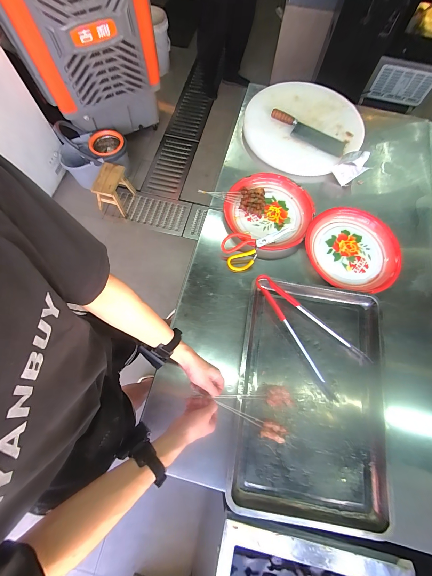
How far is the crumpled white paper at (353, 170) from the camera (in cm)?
90.8
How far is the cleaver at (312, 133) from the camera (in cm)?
96.7
